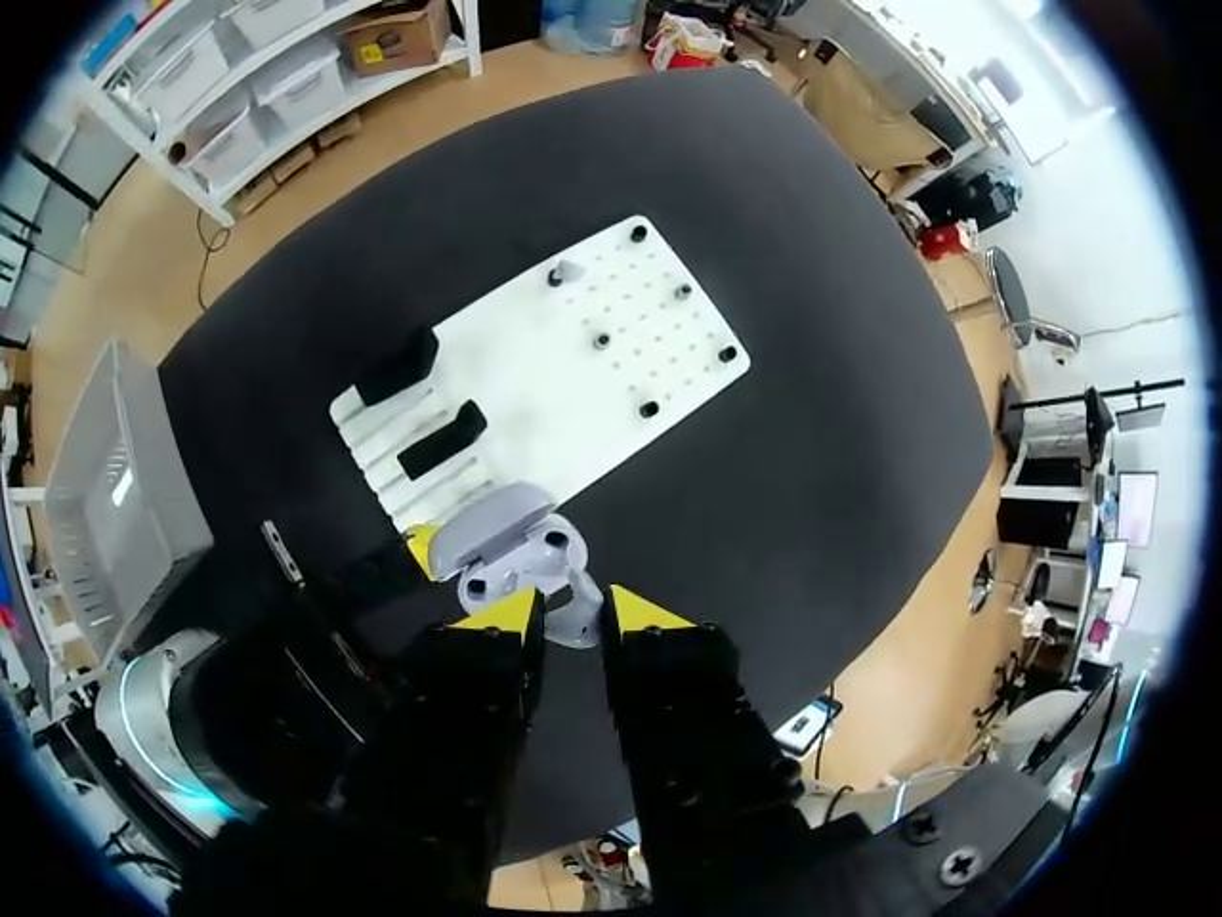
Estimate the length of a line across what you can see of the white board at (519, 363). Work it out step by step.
Actual size ≈ 15.8 cm
Edge pixels: (477, 301), (598, 478)
Size in the image = √((598 − 477)² + (478 − 301)²) = 214 px
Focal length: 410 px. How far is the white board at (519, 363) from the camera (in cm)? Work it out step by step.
Depth = focal length × actual size ÷ size in the image = 410 × 15.8 ÷ 214 = 30.3 cm
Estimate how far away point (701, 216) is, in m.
0.315
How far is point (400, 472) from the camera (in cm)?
26.7
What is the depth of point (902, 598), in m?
0.333
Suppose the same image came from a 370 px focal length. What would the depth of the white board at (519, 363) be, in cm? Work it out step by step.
Depth = focal length × actual size ÷ size in the image = 370 × 15.8 ÷ 214 = 27.3 cm
